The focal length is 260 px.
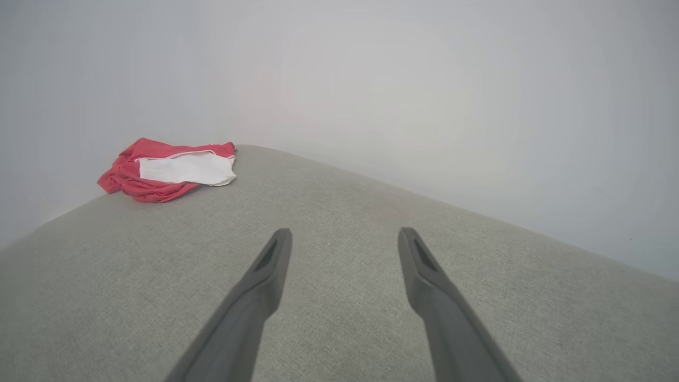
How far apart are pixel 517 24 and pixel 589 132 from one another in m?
0.196

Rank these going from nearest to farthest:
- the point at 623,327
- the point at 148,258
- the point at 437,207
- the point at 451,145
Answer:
1. the point at 623,327
2. the point at 148,258
3. the point at 437,207
4. the point at 451,145

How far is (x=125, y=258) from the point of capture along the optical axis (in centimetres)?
30.8

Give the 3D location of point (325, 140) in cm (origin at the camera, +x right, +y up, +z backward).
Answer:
(-3.1, 11.5, -60.8)

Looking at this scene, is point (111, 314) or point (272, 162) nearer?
point (111, 314)

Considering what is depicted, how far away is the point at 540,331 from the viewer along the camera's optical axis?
0.750ft

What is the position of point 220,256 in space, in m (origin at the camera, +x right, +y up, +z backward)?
(-0.137, -0.077, -0.303)

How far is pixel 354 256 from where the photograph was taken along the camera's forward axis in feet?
0.983

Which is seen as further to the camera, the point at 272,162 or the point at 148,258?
the point at 272,162

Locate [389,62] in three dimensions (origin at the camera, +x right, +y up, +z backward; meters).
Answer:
(0.092, 0.234, -0.478)

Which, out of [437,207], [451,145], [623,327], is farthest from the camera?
[451,145]

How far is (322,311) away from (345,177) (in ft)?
0.830

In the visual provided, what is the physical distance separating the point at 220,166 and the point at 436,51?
425mm

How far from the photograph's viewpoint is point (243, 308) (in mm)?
75

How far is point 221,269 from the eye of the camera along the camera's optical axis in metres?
0.288

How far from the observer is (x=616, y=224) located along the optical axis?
0.416 meters

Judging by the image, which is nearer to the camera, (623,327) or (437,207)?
(623,327)

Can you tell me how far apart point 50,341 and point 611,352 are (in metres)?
0.516

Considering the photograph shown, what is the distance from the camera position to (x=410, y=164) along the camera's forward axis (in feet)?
1.763

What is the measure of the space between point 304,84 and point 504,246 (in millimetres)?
484

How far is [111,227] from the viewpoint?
13.93 inches

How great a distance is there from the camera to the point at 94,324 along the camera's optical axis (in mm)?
246

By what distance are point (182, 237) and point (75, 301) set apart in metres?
0.120
